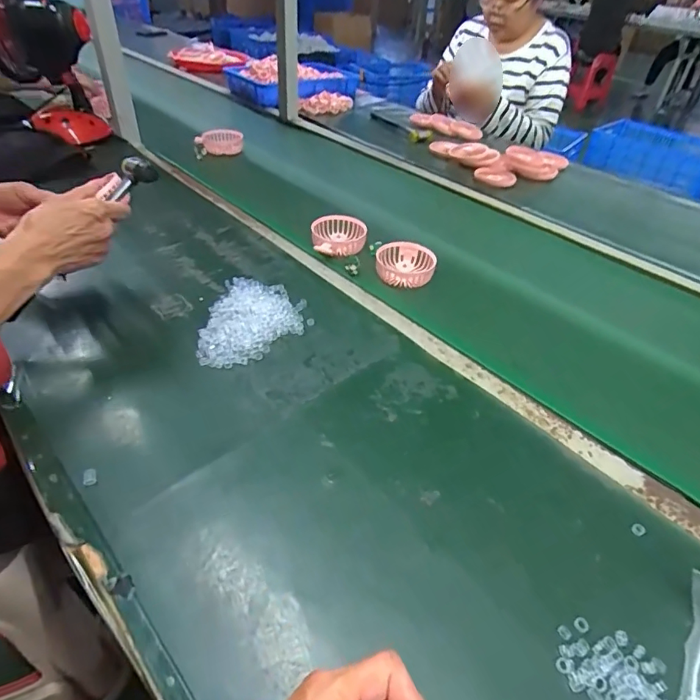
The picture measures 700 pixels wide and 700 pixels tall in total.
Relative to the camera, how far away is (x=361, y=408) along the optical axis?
50.2 cm

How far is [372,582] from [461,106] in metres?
1.631

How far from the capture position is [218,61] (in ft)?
6.386

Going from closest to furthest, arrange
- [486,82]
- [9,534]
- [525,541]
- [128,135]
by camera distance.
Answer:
[525,541]
[9,534]
[128,135]
[486,82]

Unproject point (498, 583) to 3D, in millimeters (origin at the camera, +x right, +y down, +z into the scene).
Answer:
(120, 190, 380)

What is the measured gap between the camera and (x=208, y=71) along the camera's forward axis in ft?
6.163

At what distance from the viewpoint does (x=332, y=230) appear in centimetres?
80.1

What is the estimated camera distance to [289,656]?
1.083 ft

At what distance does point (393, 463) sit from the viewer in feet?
1.488

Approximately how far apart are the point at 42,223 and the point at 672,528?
681 mm

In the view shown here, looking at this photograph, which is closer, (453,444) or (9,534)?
(453,444)

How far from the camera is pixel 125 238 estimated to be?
2.455ft

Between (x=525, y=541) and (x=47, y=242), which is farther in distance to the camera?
(x=47, y=242)

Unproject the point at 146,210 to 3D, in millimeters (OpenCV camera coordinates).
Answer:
(-332, -228, 764)

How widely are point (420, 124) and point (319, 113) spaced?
30.7cm

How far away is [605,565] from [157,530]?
1.227 ft

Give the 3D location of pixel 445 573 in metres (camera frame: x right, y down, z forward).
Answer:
(0.078, 0.182, 0.382)

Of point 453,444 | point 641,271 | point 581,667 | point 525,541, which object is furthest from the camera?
point 641,271

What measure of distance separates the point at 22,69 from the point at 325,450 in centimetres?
116.7

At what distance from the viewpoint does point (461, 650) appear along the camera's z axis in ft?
1.116

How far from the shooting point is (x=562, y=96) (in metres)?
1.488

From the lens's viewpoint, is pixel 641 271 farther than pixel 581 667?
Yes

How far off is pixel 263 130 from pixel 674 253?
1.045 metres
